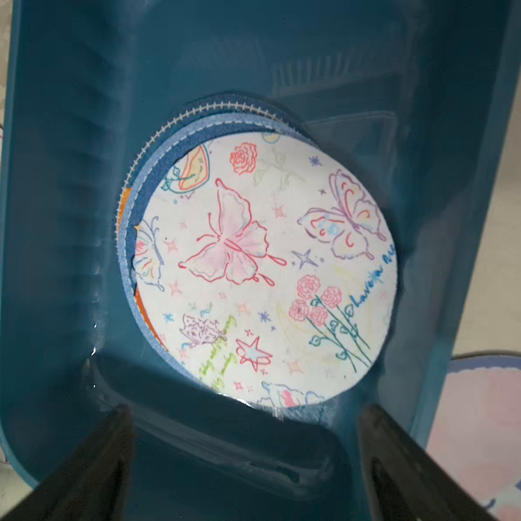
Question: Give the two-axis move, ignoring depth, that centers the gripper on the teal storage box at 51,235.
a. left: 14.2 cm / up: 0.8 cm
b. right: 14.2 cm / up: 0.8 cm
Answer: a.

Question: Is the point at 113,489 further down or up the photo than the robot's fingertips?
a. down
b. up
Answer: a.

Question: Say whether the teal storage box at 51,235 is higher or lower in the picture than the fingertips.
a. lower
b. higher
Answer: b.

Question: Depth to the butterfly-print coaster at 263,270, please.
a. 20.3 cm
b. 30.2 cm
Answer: a.

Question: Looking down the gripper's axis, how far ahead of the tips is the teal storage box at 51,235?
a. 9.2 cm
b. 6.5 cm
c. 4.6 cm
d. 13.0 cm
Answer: d.

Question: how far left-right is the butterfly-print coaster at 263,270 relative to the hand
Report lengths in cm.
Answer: right: 1.0 cm

